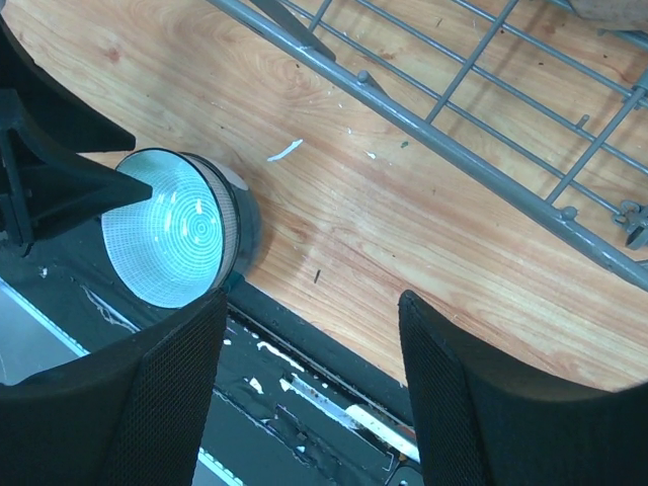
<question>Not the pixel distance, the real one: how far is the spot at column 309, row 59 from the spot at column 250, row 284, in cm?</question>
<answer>22.7</answer>
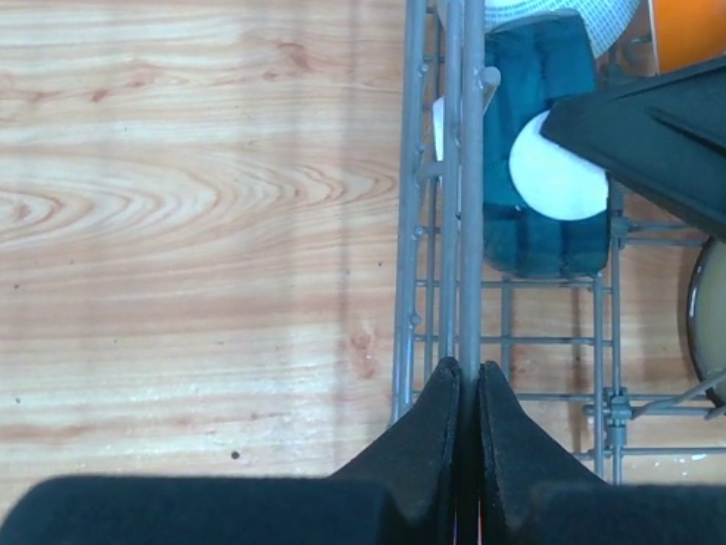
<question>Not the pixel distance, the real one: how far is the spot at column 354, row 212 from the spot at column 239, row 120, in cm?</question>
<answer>8.7</answer>
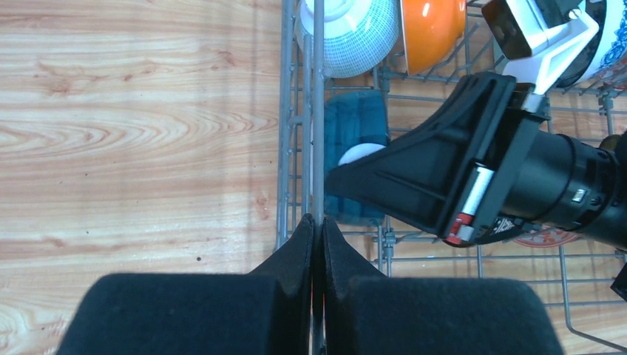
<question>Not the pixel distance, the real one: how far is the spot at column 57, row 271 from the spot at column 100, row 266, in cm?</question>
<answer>4.0</answer>
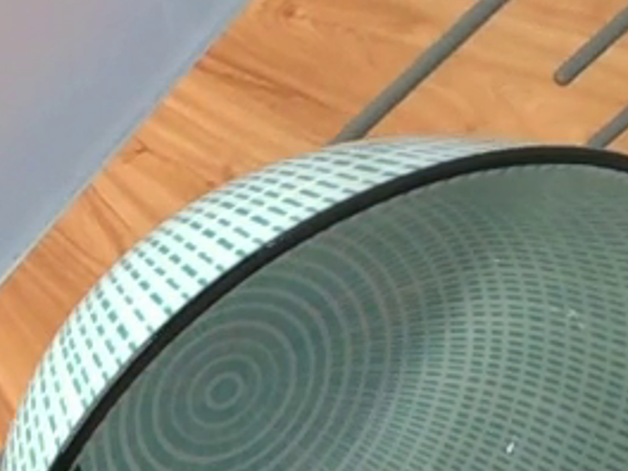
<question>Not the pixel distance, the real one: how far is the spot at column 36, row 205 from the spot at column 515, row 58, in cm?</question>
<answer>33.3</answer>
